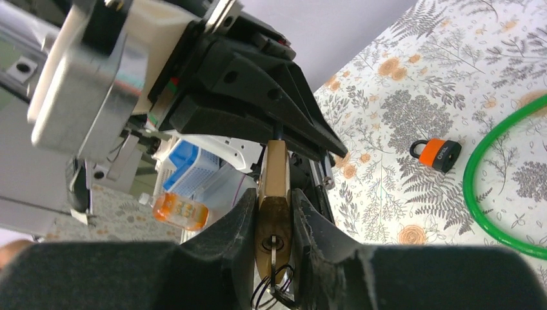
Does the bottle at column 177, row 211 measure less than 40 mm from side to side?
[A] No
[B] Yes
[A]
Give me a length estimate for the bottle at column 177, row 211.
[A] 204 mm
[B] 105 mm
[A]
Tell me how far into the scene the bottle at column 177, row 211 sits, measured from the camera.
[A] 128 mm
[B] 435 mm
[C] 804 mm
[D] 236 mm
[C]
